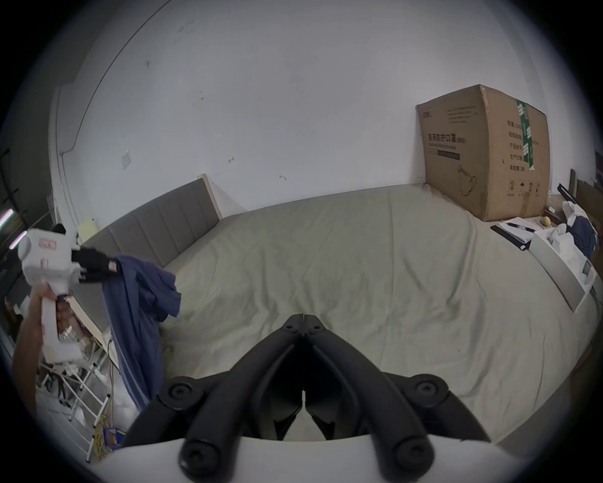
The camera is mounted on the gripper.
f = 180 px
In this image, which is closer: the spot at (321, 189) or the spot at (225, 210)? -> the spot at (321, 189)
Give the depth of the spot at (352, 185) relative to the camera. -> 105.0 centimeters
Depth estimate for the spot at (249, 271), please. -> 53.8 centimeters
Let me know whether the spot at (269, 154) is farther from the camera than 70 centimeters. (Y/N) -> Y
What is the true 3D distance from the spot at (254, 298) to the spot at (232, 201)? -> 102.7 centimeters
Work out which of the spot at (232, 201) and the spot at (254, 298) is closer to the camera. -> the spot at (254, 298)
In the actual world, the spot at (352, 185) is how far from the spot at (321, 189)? -> 19.7 centimeters
